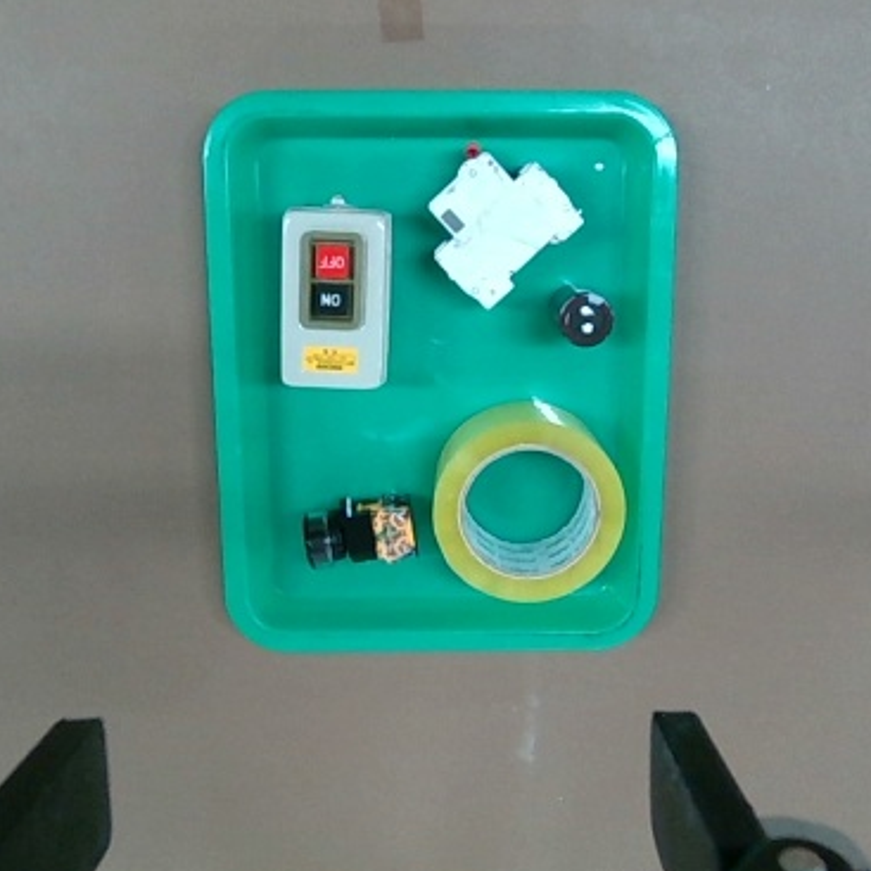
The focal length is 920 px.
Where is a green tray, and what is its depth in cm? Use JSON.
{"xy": [269, 492], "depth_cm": 56.7}
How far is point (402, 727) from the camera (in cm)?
60.7
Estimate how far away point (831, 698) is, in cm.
60.6
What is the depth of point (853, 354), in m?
0.56
